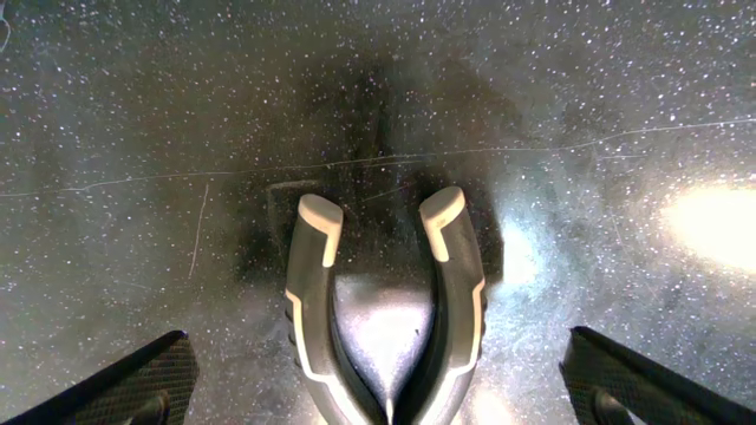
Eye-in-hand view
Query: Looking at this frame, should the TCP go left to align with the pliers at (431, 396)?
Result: no
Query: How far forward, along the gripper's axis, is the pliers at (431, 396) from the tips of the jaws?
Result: 0.7 centimeters
